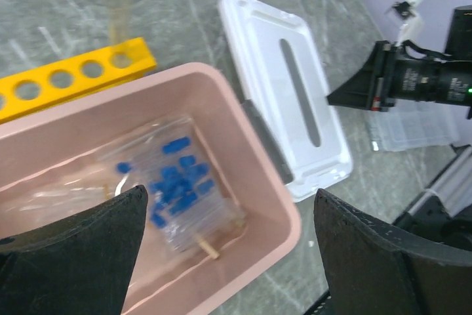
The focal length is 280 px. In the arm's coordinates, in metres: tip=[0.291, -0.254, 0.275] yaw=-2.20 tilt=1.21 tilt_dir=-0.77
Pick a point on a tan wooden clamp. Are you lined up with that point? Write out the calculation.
Tan wooden clamp: at (210, 247)
Spot straight below the gripper: (178, 219)
Offset right in the image ≈ 0.044 m
Offset up in the image ≈ -0.028 m
Image right, in the arm's axes = (cos(yaw), sin(yaw)) = (cos(-2.20), sin(-2.20)) = (-0.589, -0.808)
Image up, in the arm's axes = (-sin(yaw), cos(yaw)) = (0.808, -0.589)
Move = offset right · image right + offset up · image up = 0.044 · (-0.589, -0.808) + (-0.028) · (0.808, -0.589) = (-0.049, -0.019) m
Target = tip + move = (0.291, -0.254) + (-0.049, -0.019) = (0.242, -0.273) m
Distance to move = √((-0.049)² + (-0.019)²) = 0.053 m
Lined up (within 0.02 m)? 0.053 ≥ 0.02, so no
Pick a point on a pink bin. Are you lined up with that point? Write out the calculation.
Pink bin: at (63, 141)
Spot straight below the gripper: (178, 219)
Offset right in the image ≈ -0.118 m
Offset up in the image ≈ 0.067 m
Image right, in the arm's axes = (cos(yaw), sin(yaw)) = (cos(-2.20), sin(-2.20)) = (-0.589, -0.808)
Image up, in the arm's axes = (-sin(yaw), cos(yaw)) = (0.808, -0.589)
Move = offset right · image right + offset up · image up = -0.118 · (-0.589, -0.808) + 0.067 · (0.808, -0.589) = (0.124, 0.056) m
Target = tip + move = (0.291, -0.254) + (0.124, 0.056) = (0.415, -0.198) m
Distance to move = √(0.124² + 0.056²) = 0.136 m
Lined up (within 0.02 m)? 0.136 ≥ 0.02, so no
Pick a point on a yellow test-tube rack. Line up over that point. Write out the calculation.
Yellow test-tube rack: at (49, 79)
Spot straight below the gripper: (178, 219)
Offset right in the image ≈ -0.144 m
Offset up in the image ≈ 0.134 m
Image right, in the arm's axes = (cos(yaw), sin(yaw)) = (cos(-2.20), sin(-2.20)) = (-0.589, -0.808)
Image up, in the arm's axes = (-sin(yaw), cos(yaw)) = (0.808, -0.589)
Move = offset right · image right + offset up · image up = -0.144 · (-0.589, -0.808) + 0.134 · (0.808, -0.589) = (0.193, 0.037) m
Target = tip + move = (0.291, -0.254) + (0.193, 0.037) = (0.484, -0.217) m
Distance to move = √(0.193² + 0.037²) = 0.197 m
Already lined up (within 0.02 m)? 0.197 ≥ 0.02, so no
